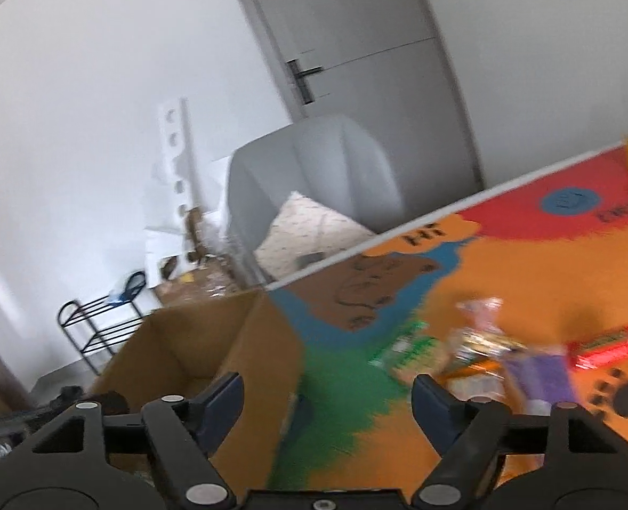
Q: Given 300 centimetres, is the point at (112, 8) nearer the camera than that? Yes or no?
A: Yes
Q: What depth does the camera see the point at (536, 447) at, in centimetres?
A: 7.4
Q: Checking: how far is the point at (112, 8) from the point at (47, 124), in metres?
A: 0.691
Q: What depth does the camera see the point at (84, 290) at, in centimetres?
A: 205.5
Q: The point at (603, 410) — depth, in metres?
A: 0.207
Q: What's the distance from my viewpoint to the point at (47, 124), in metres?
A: 1.686
